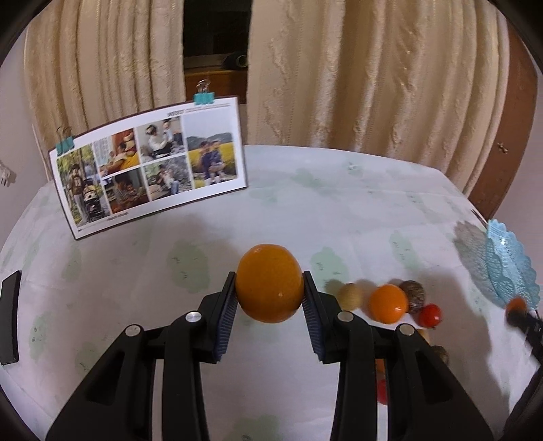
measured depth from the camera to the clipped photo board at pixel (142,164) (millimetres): 235
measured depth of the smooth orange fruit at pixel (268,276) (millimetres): 98
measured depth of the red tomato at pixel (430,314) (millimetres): 156
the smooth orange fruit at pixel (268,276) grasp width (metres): 0.034
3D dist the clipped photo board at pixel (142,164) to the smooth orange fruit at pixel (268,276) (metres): 0.242
